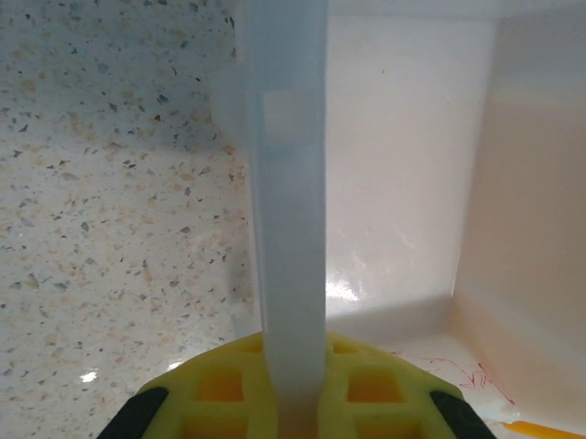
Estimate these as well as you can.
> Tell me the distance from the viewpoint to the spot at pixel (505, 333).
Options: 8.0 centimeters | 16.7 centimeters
16.7 centimeters
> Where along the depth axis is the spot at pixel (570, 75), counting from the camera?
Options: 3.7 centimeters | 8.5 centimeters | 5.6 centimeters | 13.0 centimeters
13.0 centimeters
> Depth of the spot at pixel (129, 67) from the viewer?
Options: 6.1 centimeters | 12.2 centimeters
12.2 centimeters
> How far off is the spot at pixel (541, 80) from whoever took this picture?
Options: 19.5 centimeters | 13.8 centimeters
13.8 centimeters
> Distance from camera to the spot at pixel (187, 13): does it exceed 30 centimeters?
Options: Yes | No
No
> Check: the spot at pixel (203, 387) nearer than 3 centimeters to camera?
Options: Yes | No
No
